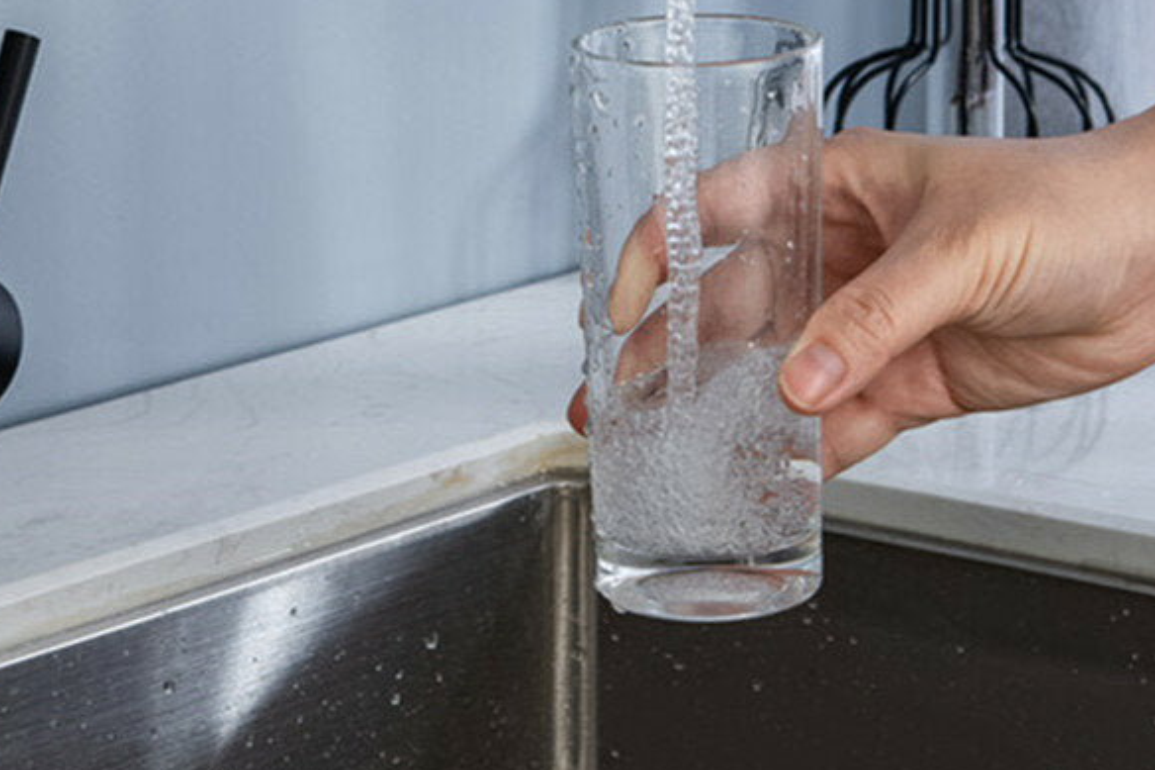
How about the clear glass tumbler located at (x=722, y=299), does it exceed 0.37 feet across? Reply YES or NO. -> NO
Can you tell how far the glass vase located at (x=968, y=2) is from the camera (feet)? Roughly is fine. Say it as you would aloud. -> Five feet
